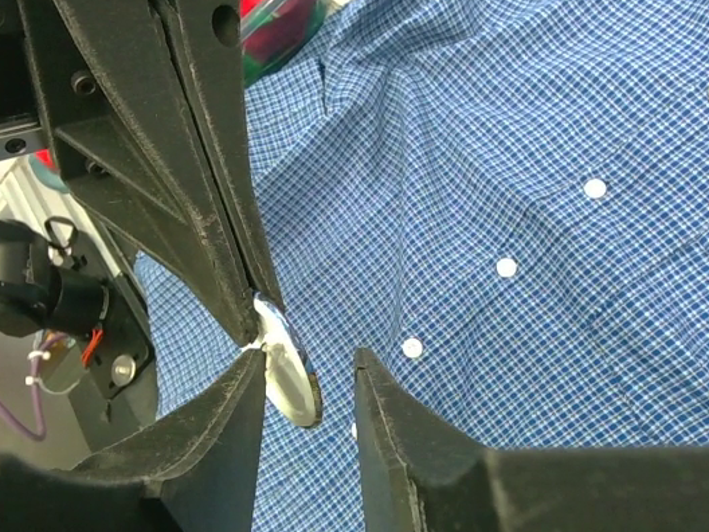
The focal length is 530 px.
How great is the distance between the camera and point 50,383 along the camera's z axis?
538 millimetres

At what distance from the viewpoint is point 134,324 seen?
0.50 meters

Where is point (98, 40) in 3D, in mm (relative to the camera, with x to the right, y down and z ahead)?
(-55, -48, 111)

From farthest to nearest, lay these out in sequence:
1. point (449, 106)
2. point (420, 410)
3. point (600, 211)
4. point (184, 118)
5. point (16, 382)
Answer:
point (16, 382) > point (449, 106) > point (600, 211) > point (184, 118) > point (420, 410)

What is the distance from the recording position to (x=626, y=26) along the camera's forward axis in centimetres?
38.6

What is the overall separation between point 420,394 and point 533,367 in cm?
7.6

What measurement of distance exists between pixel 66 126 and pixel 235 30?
57 mm

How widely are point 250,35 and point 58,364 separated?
1.269 ft

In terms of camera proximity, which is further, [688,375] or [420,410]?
[688,375]

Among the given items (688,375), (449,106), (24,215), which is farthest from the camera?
(24,215)

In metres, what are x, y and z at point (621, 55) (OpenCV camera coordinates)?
(0.185, -0.146, 0.378)

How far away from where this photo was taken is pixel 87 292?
1.635ft

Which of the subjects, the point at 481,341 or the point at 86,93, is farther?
the point at 481,341

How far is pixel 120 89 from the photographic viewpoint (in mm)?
117

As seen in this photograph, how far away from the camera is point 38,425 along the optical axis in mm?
524

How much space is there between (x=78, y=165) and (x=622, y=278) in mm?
299

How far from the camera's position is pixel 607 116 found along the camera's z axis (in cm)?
37.2

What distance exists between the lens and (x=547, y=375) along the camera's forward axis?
0.34 meters

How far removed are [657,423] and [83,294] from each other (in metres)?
0.48

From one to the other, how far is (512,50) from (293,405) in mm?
355

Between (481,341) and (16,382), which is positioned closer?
(481,341)

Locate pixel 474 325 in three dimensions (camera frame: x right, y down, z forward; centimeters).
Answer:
(8.2, 4.1, 36.5)

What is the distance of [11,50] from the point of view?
0.14 m
